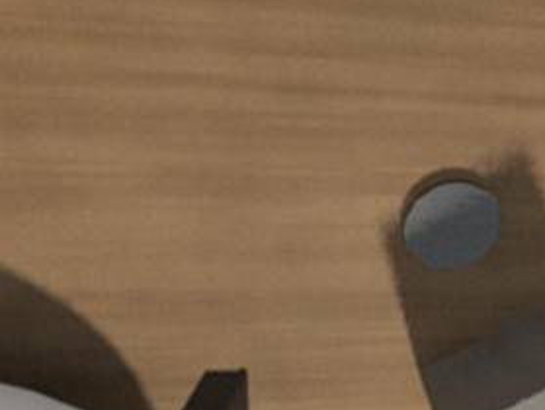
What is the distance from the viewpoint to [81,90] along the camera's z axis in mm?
185

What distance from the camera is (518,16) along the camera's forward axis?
0.183 m

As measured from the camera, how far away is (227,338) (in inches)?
8.61

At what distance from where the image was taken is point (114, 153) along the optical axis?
0.631 ft

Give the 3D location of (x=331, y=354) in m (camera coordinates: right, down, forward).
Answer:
(0.016, 0.040, 0.224)

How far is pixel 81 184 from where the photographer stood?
0.641 ft

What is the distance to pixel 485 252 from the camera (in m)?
0.210

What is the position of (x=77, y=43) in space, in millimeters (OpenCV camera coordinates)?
(-39, -32, 181)

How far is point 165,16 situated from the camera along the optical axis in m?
0.179

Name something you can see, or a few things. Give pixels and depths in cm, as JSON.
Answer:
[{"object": "coin", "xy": [452, 225], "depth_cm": 20.5}]

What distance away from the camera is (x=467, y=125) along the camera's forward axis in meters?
0.195
